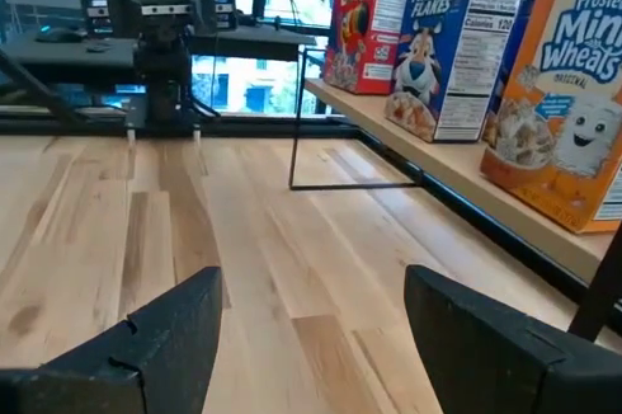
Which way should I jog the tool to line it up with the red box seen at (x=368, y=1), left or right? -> right
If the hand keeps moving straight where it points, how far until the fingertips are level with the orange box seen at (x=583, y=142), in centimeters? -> 7.9 centimeters
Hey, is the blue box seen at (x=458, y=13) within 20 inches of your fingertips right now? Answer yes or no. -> yes
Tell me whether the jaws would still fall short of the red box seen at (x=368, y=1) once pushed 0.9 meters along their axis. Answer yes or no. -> no
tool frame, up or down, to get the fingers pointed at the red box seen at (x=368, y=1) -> up
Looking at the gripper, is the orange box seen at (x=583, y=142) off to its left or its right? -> right
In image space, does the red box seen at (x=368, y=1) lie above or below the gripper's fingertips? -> above
